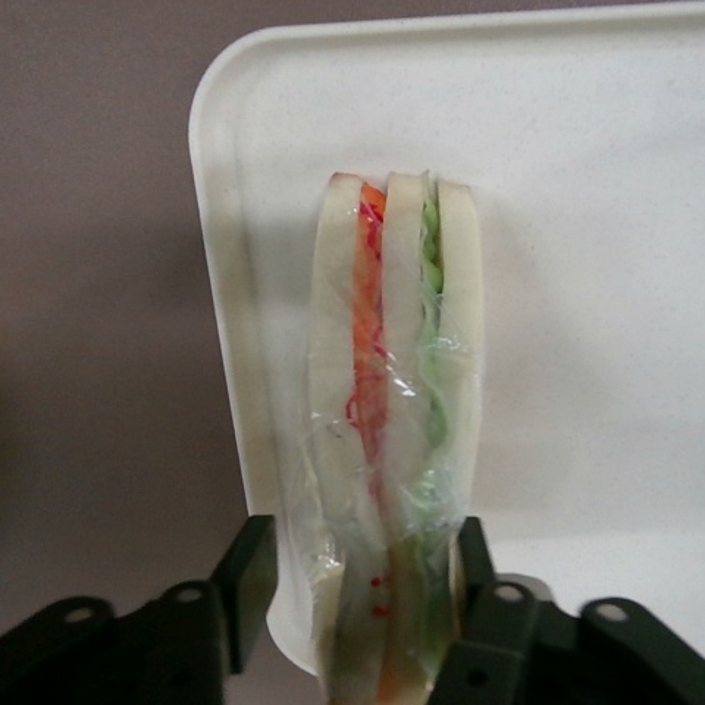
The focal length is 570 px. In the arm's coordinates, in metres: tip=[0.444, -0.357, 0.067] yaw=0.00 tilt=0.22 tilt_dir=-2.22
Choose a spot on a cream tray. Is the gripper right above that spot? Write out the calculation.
Cream tray: pixel (671, 294)
Where the gripper would land: (367, 542)
Error right in the image ≈ 0.094 m
Error up in the image ≈ 0.060 m
Image right, in the arm's axes = (cos(yaw), sin(yaw)) = (cos(0.00), sin(0.00)) = (1.000, 0.000)
Image up, in the arm's axes = (-sin(yaw), cos(yaw)) = (0.000, 1.000)
Move = error right · image right + error up · image up = 0.094 · (1.000, 0.000) + 0.060 · (0.000, 1.000) = (0.094, 0.060) m
Goal = tip + move = (0.444, -0.357) + (0.094, 0.060) = (0.538, -0.297) m
Length of the move = √(0.094² + 0.060²) = 0.112 m
Lined up (within 0.02 m)? 0.112 ≥ 0.02, so no
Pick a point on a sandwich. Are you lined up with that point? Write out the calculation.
Sandwich: pixel (398, 369)
Where the gripper would land: (367, 542)
Error right in the image ≈ 0.011 m
Error up in the image ≈ 0.056 m
Image right, in the arm's axes = (cos(yaw), sin(yaw)) = (cos(0.00), sin(0.00)) = (1.000, 0.000)
Image up, in the arm's axes = (-sin(yaw), cos(yaw)) = (0.000, 1.000)
Move = error right · image right + error up · image up = 0.011 · (1.000, 0.000) + 0.056 · (0.000, 1.000) = (0.011, 0.056) m
Goal = tip + move = (0.444, -0.357) + (0.011, 0.056) = (0.455, -0.301) m
Length of the move = √(0.011² + 0.056²) = 0.057 m
Lined up (within 0.02 m)? 0.057 ≥ 0.02, so no
